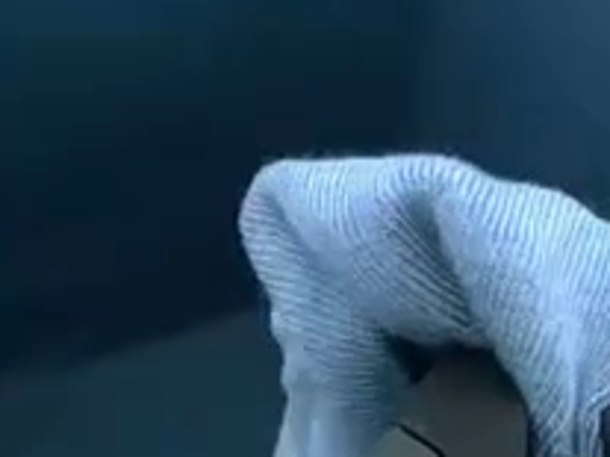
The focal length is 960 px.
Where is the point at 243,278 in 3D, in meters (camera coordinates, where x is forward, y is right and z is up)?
(0.441, -0.026, -0.022)

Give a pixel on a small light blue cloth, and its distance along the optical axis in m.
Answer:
[446,290], 0.097 m

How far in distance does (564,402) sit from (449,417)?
12 millimetres

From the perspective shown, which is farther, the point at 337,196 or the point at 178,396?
the point at 178,396

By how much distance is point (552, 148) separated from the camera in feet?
0.969

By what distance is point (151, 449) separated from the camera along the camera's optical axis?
0.426m

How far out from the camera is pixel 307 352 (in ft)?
0.363

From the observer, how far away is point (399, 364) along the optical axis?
10.7 centimetres

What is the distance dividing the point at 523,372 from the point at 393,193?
2.4 cm

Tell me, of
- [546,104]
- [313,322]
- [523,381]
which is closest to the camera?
[523,381]

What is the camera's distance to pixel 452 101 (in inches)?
13.92

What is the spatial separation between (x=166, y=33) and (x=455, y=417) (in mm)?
277

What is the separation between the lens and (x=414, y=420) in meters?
0.077

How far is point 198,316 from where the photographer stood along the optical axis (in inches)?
17.72

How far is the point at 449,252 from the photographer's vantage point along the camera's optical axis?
94 millimetres

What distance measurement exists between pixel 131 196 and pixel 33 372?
107 mm

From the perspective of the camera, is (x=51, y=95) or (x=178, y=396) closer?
(x=51, y=95)

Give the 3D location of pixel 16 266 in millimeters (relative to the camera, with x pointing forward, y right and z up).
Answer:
(394, -110, -14)
